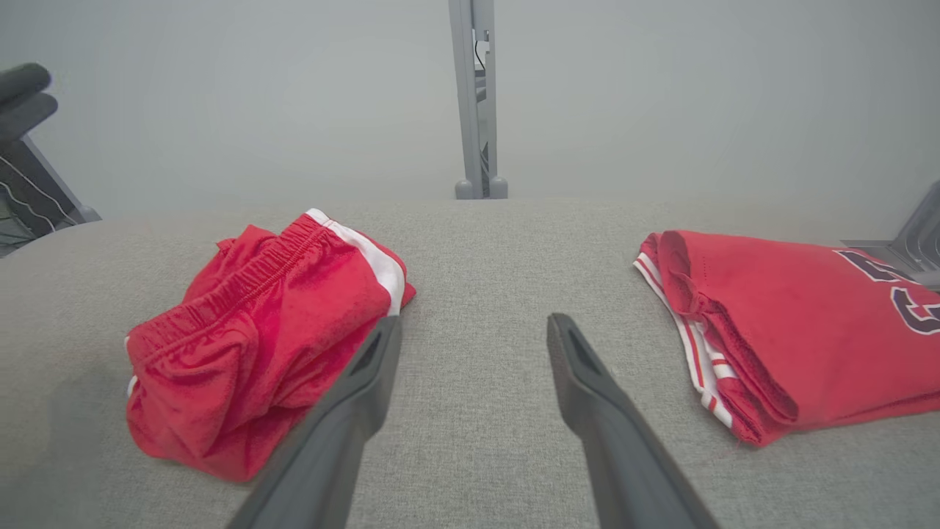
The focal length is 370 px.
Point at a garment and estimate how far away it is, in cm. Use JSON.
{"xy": [243, 353], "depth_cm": 17.5}
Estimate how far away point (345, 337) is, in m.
0.22
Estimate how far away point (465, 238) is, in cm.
38.0
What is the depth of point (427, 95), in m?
0.70
